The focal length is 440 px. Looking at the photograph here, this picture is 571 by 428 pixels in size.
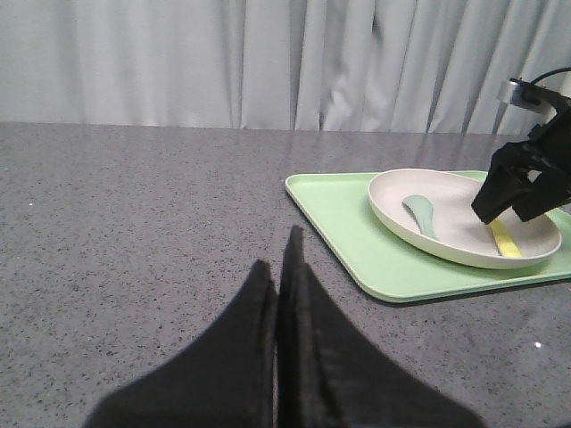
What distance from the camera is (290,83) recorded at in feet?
2.643

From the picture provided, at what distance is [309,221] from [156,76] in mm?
390

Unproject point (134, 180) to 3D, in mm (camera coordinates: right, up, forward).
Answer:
(-194, 17, 559)

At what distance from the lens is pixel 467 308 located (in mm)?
409

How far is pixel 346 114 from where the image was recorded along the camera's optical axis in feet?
2.849

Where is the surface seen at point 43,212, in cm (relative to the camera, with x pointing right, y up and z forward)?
(-25.5, -1.9, 46.3)

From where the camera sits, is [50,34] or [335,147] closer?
[50,34]

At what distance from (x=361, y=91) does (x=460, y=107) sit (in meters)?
0.250

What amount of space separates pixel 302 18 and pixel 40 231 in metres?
0.539

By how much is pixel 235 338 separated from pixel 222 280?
12.88 inches

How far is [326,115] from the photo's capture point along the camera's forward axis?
0.867 meters

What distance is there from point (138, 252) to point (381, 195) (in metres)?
0.312

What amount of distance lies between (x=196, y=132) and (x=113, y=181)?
0.240m

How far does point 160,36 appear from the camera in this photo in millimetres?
697

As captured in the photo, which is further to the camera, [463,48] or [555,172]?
[463,48]

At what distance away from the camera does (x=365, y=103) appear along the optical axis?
883 mm

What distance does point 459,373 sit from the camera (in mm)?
336

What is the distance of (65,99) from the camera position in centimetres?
69.8

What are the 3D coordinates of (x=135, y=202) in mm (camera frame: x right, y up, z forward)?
(-175, -10, 508)

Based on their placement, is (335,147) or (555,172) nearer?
(555,172)

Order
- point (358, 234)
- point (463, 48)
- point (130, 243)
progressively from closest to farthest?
1. point (130, 243)
2. point (358, 234)
3. point (463, 48)

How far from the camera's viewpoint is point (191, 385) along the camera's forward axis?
2.44 inches

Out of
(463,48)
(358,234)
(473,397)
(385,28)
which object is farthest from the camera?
(463,48)
